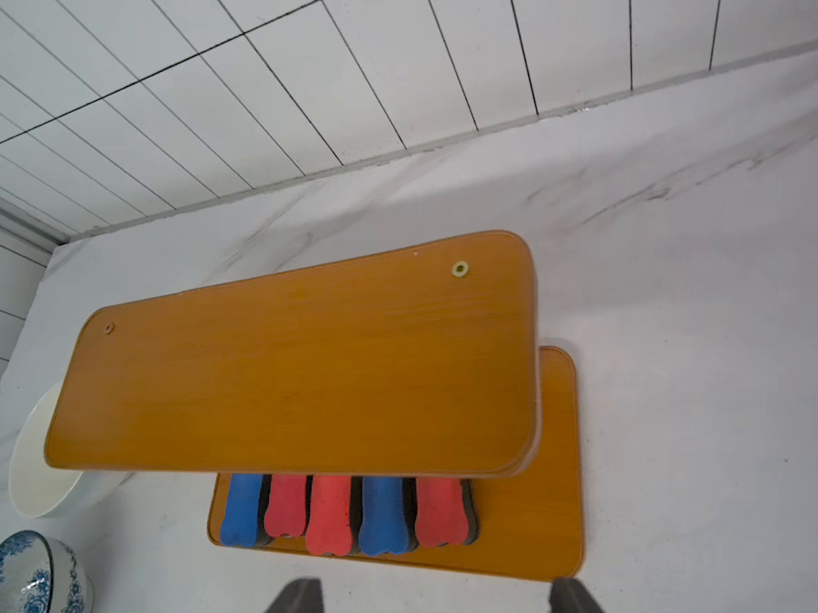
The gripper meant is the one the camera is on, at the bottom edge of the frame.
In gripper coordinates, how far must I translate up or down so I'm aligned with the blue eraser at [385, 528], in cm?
Move 14.1 centimetres down.
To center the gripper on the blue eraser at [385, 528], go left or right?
Left, as far as I can tell.
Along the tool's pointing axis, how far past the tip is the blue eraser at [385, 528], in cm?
It's 15.0 centimetres.
